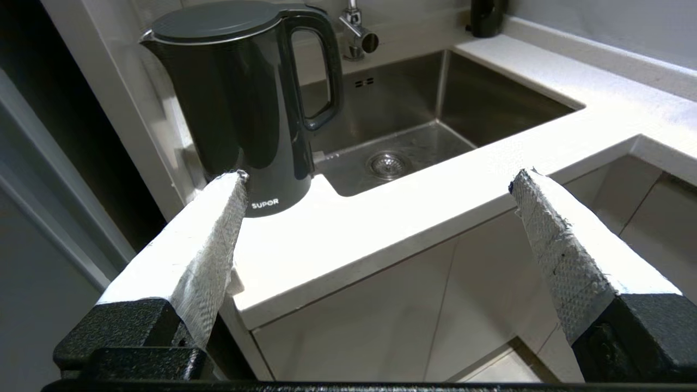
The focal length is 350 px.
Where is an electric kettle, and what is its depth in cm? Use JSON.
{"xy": [245, 103], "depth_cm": 35.5}
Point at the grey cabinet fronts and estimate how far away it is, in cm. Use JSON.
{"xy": [381, 305], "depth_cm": 52.3}
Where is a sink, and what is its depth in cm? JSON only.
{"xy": [403, 131], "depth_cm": 98.9}
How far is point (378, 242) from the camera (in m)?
0.421
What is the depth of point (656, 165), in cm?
56.9
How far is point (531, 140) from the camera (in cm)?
55.7
